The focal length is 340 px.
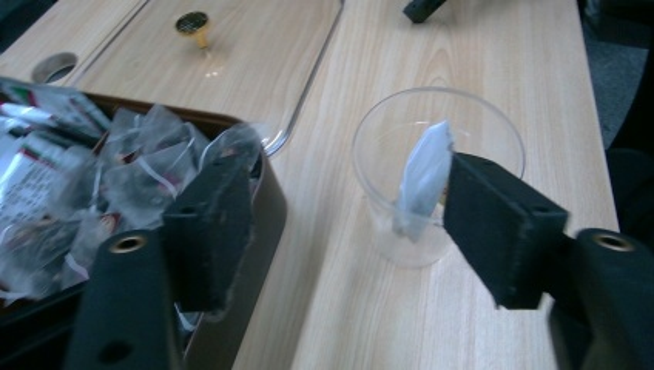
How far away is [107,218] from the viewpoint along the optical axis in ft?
0.577

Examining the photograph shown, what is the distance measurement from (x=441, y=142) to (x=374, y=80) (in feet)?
0.536

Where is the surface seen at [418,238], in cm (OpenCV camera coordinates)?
(4.5, 2.6, 16.5)

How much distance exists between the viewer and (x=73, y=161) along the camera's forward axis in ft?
0.693

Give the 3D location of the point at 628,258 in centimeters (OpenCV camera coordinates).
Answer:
(5.8, 1.4, 6.4)

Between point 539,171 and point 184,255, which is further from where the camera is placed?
point 539,171

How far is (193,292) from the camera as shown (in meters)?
0.077

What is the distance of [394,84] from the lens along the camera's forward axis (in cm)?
29.2

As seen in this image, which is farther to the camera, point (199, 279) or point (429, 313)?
point (429, 313)

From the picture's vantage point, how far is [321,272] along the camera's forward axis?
215 millimetres

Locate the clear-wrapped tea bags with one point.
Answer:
(145, 165)

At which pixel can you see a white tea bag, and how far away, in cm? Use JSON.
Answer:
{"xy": [423, 179], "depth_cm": 15.4}

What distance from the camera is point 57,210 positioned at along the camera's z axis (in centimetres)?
18.6

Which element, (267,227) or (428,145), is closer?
(428,145)

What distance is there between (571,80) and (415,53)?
5.10 inches

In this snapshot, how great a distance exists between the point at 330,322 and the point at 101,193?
154 millimetres

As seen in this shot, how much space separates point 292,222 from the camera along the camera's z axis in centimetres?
23.5

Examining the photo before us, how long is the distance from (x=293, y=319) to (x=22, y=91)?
256 millimetres

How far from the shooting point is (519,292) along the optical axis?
0.077 metres
